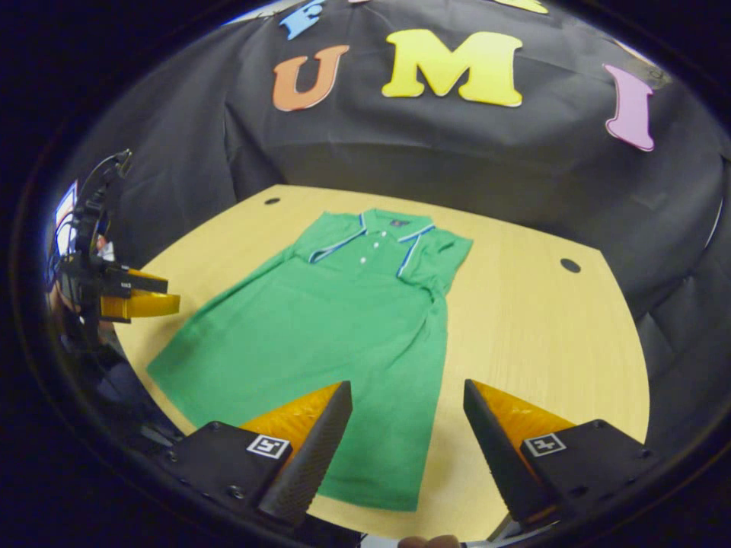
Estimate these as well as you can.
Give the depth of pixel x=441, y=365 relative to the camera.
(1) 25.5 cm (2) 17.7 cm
1
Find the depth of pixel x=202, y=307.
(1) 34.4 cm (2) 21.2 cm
1
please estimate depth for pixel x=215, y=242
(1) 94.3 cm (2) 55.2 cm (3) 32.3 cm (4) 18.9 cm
2
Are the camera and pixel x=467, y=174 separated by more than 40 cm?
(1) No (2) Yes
2
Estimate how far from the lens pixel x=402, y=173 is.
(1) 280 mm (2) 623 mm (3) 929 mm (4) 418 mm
2
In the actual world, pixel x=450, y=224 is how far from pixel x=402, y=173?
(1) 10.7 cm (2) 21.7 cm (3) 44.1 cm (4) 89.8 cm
2
